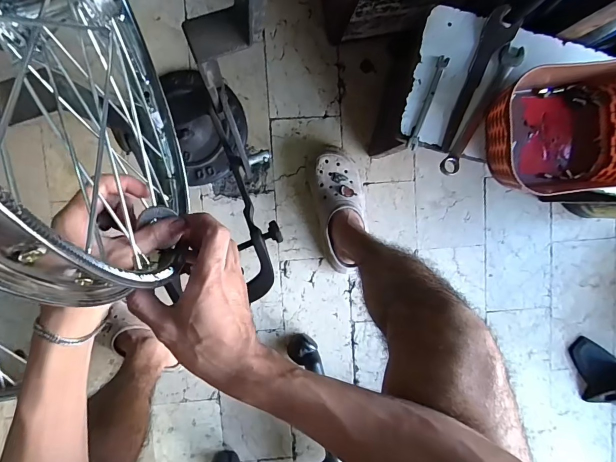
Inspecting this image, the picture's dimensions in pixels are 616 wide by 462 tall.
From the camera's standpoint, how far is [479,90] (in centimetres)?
51.9

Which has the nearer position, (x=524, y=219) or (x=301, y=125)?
(x=301, y=125)

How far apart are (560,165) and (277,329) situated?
0.587 m

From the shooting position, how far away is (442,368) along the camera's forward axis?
281 millimetres

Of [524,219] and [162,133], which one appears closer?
[162,133]

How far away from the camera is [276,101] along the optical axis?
721mm

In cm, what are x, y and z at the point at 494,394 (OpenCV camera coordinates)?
(14.4, 12.7, 28.1)

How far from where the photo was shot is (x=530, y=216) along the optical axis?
0.812m

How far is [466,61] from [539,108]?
12.8cm

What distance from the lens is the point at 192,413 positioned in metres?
0.762

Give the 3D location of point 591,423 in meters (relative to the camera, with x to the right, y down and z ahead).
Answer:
(0.664, 0.453, 0.862)

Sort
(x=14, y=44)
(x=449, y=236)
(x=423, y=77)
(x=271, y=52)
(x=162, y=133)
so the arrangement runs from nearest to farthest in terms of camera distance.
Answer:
1. (x=14, y=44)
2. (x=162, y=133)
3. (x=423, y=77)
4. (x=271, y=52)
5. (x=449, y=236)

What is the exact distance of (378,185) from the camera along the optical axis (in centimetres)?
76.4

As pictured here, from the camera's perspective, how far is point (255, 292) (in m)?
0.439

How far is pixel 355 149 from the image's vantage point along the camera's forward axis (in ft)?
2.451

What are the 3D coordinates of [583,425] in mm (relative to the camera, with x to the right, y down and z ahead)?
(644, 458, 861)

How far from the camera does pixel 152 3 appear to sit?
0.681m

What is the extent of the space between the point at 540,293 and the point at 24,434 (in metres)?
0.945

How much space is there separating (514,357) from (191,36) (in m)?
0.900

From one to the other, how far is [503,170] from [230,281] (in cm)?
40.0

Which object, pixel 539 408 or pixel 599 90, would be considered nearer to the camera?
pixel 599 90

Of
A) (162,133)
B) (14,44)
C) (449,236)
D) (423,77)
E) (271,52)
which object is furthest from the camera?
(449,236)

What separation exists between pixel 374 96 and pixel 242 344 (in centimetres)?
62.0
